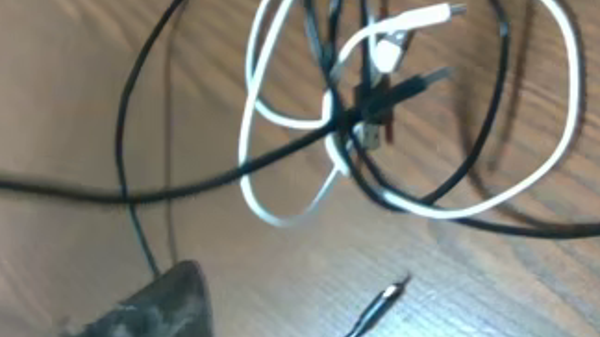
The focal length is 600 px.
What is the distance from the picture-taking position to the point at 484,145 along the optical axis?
287 millimetres

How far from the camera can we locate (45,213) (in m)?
0.446

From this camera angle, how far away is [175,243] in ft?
1.255

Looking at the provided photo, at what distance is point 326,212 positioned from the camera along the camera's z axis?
330 mm

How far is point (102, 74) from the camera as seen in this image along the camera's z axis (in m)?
0.436

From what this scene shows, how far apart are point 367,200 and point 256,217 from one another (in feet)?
0.230

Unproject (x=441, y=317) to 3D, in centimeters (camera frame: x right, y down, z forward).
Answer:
(6.8, 7.1, 29.0)

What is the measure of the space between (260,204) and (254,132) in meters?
0.042

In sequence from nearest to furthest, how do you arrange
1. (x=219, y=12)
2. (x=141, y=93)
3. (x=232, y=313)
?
(x=232, y=313) → (x=219, y=12) → (x=141, y=93)

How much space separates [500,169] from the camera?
0.281 meters

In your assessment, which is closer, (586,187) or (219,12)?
(586,187)

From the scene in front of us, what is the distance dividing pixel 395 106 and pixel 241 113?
0.328 ft

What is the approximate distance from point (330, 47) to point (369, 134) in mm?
57

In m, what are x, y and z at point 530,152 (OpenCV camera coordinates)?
(0.110, -0.007, 0.274)

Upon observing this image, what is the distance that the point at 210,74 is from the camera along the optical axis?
1.265 ft

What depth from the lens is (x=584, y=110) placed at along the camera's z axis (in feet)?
0.861

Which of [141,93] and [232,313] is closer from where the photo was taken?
[232,313]
